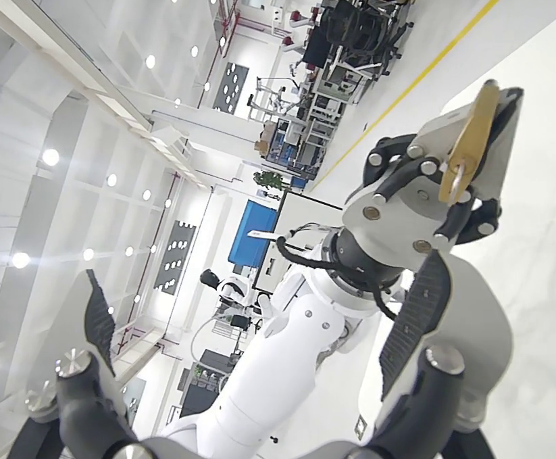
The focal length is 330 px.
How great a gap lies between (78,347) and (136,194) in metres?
7.651

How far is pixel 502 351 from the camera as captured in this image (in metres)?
0.093

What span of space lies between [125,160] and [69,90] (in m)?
2.158

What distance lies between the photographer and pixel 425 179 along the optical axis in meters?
0.228

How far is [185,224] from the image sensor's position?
7.991 meters

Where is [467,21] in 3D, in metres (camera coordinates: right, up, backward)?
(1.568, 1.702, -2.855)

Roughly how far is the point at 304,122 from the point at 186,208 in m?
3.421

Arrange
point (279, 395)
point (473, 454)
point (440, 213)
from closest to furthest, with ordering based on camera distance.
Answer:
point (473, 454), point (440, 213), point (279, 395)

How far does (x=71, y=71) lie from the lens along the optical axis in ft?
13.735

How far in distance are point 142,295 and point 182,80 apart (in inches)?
199.42

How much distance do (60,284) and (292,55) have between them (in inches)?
262.02

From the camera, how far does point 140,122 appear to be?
236.13 inches

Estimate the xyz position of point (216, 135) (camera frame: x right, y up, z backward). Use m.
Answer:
(-1.195, 2.000, -6.907)

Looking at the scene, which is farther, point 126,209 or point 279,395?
point 126,209

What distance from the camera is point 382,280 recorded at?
30.9 cm

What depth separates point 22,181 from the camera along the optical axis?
4.215 m

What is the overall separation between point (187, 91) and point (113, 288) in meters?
4.659

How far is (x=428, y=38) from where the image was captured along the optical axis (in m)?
3.806

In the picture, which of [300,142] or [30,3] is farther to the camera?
[300,142]

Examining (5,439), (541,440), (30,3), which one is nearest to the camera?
(541,440)

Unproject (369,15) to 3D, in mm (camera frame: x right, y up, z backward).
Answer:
(1382, 3155, -5065)

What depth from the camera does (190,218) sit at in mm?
8018
